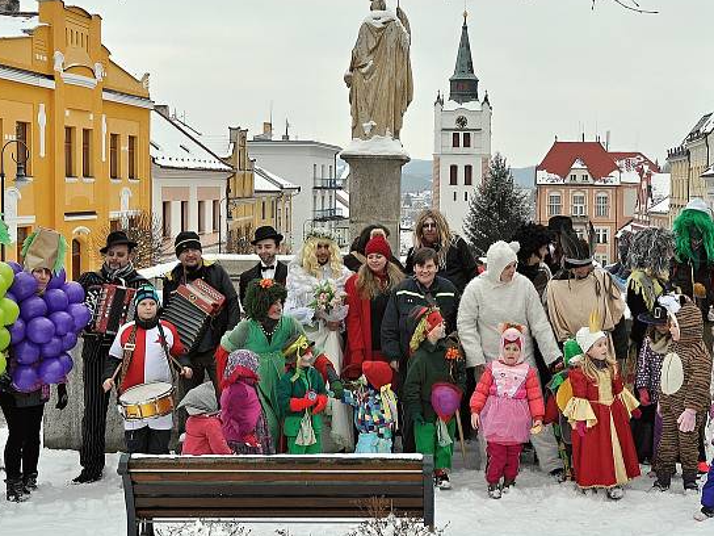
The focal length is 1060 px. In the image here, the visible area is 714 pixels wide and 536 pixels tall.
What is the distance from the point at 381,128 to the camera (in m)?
12.1

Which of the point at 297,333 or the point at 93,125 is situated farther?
the point at 93,125

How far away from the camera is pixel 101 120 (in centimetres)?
3526

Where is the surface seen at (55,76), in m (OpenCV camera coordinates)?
(-8.90, -5.65, 31.75)

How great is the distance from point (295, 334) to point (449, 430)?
4.68ft

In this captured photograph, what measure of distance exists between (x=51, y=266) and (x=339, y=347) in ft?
7.15

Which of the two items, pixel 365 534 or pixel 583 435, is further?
pixel 583 435

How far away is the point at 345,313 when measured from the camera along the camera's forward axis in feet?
26.3

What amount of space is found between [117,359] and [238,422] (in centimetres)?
110

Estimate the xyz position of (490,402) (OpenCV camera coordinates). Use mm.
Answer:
(927, 935, 7380)

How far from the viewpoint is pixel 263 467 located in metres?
5.62

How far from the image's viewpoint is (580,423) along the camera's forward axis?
7.39 meters

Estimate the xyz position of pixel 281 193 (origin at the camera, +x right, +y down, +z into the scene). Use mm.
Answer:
(-4418, -4354, 62573)

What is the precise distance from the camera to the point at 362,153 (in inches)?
463

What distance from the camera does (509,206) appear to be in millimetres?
58653

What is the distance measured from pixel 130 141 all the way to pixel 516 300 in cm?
3223

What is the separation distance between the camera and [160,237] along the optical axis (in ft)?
132

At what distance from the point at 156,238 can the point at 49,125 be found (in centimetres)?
757

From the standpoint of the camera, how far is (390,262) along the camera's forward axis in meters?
8.50

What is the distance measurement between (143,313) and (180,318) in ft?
1.31

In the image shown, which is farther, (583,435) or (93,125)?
(93,125)

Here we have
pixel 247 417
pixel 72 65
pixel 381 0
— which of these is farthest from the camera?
pixel 72 65

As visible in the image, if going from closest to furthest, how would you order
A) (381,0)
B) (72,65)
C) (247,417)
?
1. (247,417)
2. (381,0)
3. (72,65)
